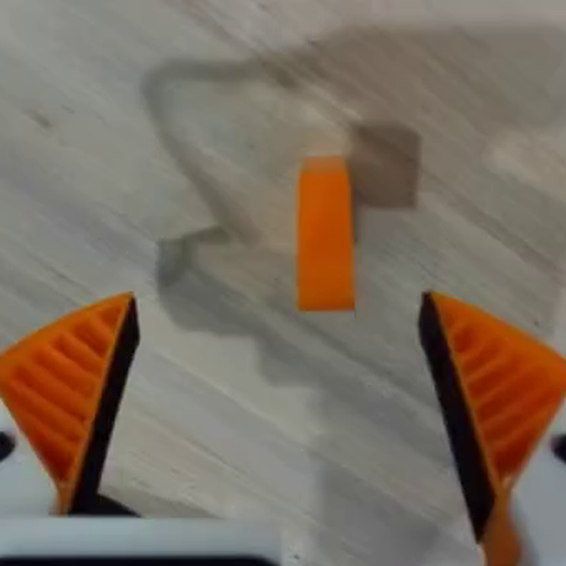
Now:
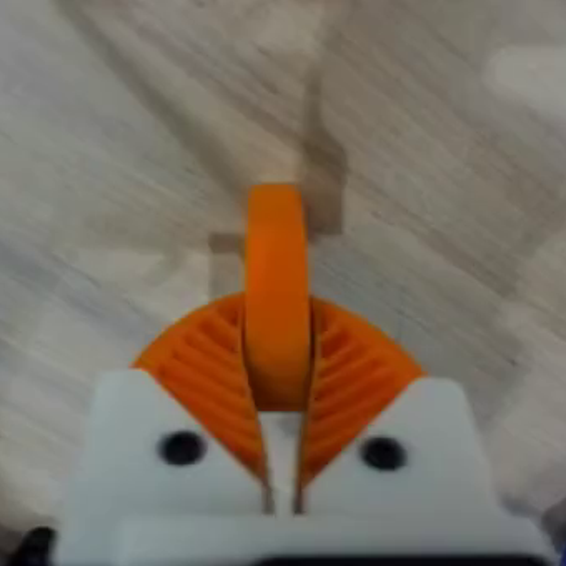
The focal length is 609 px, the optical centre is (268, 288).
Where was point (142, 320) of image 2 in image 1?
[203, 284]
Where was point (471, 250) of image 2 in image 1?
[496, 215]
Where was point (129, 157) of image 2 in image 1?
[200, 134]
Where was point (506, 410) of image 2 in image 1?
hidden
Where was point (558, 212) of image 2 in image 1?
out of view
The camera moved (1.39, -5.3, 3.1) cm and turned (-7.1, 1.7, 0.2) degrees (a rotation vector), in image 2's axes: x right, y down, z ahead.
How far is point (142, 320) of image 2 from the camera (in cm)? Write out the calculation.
Match in image 1: (203, 284)
Lens distortion: small
Without the rotation = (203, 284) rotated by (7.1, -1.7, -0.2) degrees = (184, 208)
Shift in y = 208 - 320 = -112 px
Pixels from centre = 208 - 288 = -80 px
Depth = (focal length * move down - pixels from centre * move ahead) / shift = (609 * (-5.3) - (-80) * 3.1) / (-112) = (-3227.7 - (-248)) / (-112) = -2979.7 / (-112) = 26.6 cm
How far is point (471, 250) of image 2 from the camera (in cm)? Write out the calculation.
Match in image 1: (496, 215)
Lens distortion: small
Without the rotation = (496, 215) rotated by (7.1, -1.7, -0.2) degrees = (480, 137)
Shift in y = 137 - 250 = -113 px
Pixels from centre = 137 - 288 = -151 px
Depth = (focal length * move down - pixels from centre * move ahead) / shift = (609 * (-5.3) - (-151) * 3.1) / (-113) = (-3227.7 - (-468.1)) / (-113) = -2759.6 / (-113) = 24.4 cm
